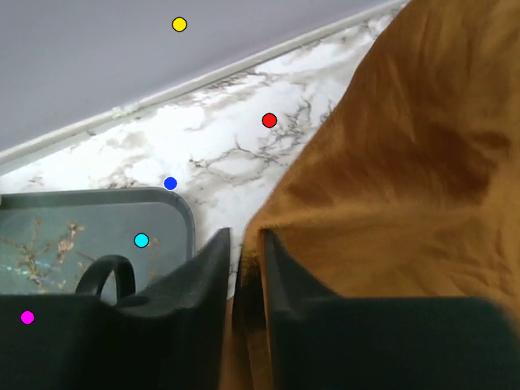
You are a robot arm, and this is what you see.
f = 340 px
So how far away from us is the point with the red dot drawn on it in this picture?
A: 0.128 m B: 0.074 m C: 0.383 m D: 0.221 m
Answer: C: 0.383 m
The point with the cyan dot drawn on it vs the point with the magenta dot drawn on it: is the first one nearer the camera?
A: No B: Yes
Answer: A: No
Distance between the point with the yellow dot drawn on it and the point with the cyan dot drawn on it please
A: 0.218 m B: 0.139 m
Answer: A: 0.218 m
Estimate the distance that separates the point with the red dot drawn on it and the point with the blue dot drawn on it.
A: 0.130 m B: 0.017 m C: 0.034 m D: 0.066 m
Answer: A: 0.130 m
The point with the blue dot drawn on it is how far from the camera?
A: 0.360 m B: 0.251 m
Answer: A: 0.360 m
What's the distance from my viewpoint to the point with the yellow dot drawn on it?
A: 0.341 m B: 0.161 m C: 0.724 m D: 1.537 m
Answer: A: 0.341 m
